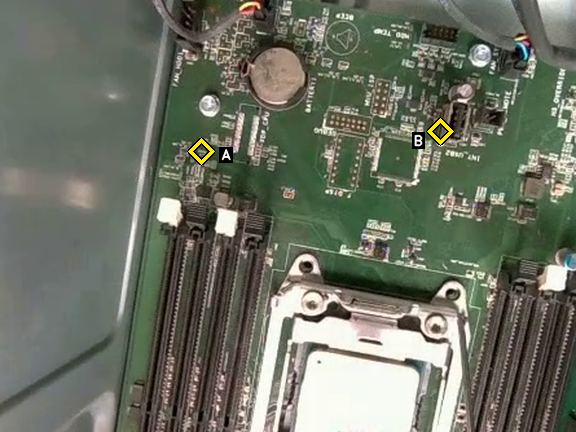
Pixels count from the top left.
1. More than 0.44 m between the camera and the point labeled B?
no
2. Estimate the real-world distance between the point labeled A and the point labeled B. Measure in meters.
0.089 m
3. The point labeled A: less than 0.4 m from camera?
yes
